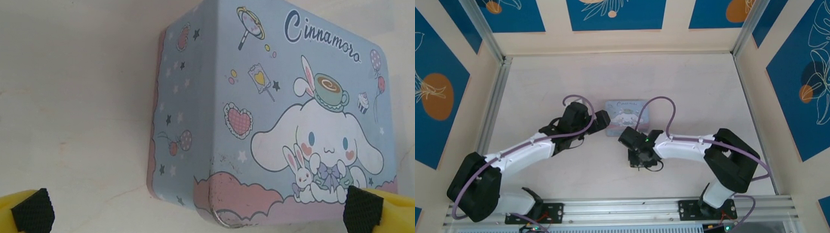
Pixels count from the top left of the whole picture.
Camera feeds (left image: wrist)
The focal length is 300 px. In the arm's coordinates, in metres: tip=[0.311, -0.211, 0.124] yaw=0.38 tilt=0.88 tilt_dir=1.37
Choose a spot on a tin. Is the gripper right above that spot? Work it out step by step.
Tin: at (289, 102)
Going straight down, the gripper lands at: (100, 184)
Gap right in the picture ≈ 0.082 m
Gap up in the picture ≈ 0.046 m
Picture right, in the arm's axes = (cos(yaw), sin(yaw)) = (cos(0.38), sin(0.38)) = (0.929, 0.371)
Picture up, in the arm's axes = (-sin(yaw), cos(yaw)) = (-0.371, 0.929)
Move = gap right × picture right + gap up × picture up = 0.082 × (0.929, 0.371) + 0.046 × (-0.371, 0.929) = (0.059, 0.073) m
New position = tip + move = (0.311, -0.211) + (0.059, 0.073) = (0.370, -0.138) m
Length of the move = √(0.059² + 0.073²) = 0.094 m
Lined up (within 0.02 m)? 0.094 ≥ 0.02, so no
